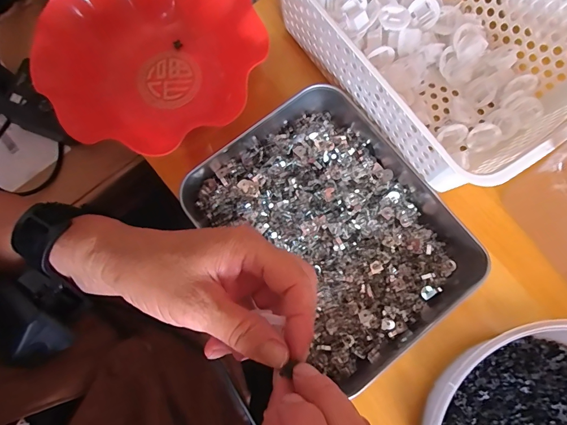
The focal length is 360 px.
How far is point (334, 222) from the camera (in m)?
0.337
